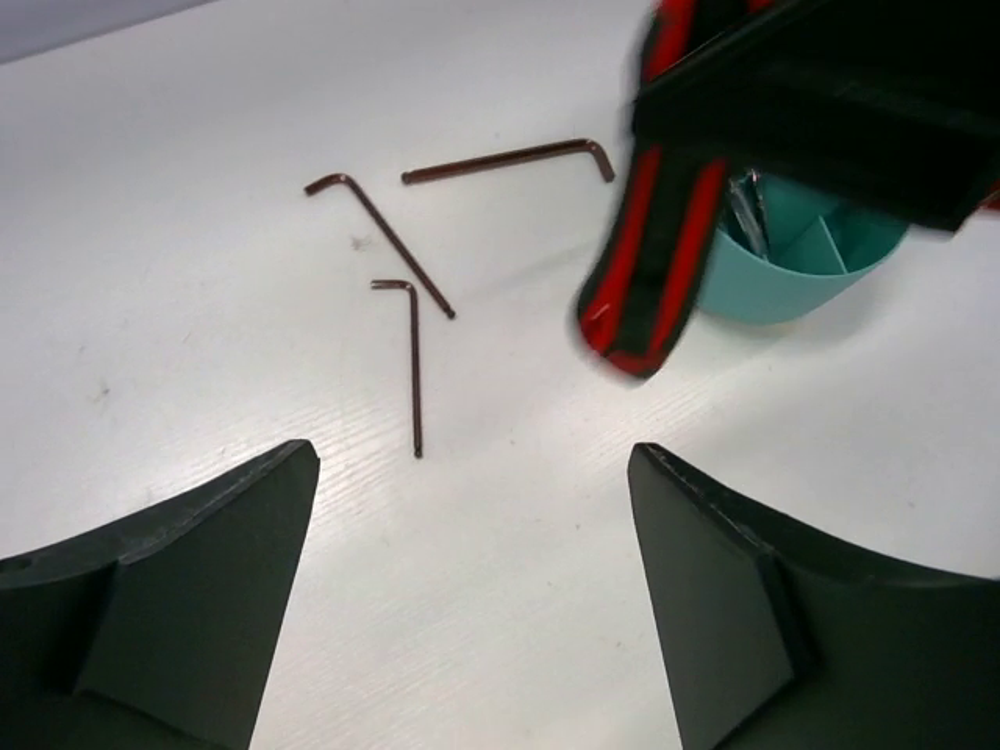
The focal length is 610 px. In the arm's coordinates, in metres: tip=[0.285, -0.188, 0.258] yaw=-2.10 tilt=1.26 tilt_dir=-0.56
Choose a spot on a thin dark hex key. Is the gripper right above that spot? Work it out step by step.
Thin dark hex key: at (328, 180)
Going straight down, the gripper lands at: (442, 556)
Error right in the picture: about -0.094 m
Error up in the picture: about 0.264 m
Picture right, in the arm's axes = (cos(yaw), sin(yaw)) = (cos(-2.10), sin(-2.10)) = (-0.505, -0.863)
Picture up, in the arm's axes = (-sin(yaw), cos(yaw)) = (0.863, -0.505)
Move = error right * picture right + error up * picture up = -0.094 * (-0.505, -0.863) + 0.264 * (0.863, -0.505) = (0.275, -0.052) m
Goal = tip + move = (0.285, -0.188) + (0.275, -0.052) = (0.560, -0.240) m
Length of the move = sqrt(0.275^2 + (-0.052)^2) = 0.280 m
Lined up (within 0.02 m)? 0.280 >= 0.02, so no
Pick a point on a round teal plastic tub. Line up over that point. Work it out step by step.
Round teal plastic tub: at (828, 242)
Going straight down, the gripper lands at: (442, 556)
Error right in the picture: about 0.220 m
Error up in the picture: about 0.174 m
Picture right, in the arm's axes = (cos(yaw), sin(yaw)) = (cos(-2.10), sin(-2.10)) = (-0.505, -0.863)
Picture up, in the arm's axes = (-sin(yaw), cos(yaw)) = (0.863, -0.505)
Move = error right * picture right + error up * picture up = 0.220 * (-0.505, -0.863) + 0.174 * (0.863, -0.505) = (0.039, -0.278) m
Goal = tip + move = (0.285, -0.188) + (0.039, -0.278) = (0.324, -0.466) m
Length of the move = sqrt(0.039^2 + (-0.278)^2) = 0.281 m
Lined up already (within 0.02 m)? 0.281 >= 0.02, so no
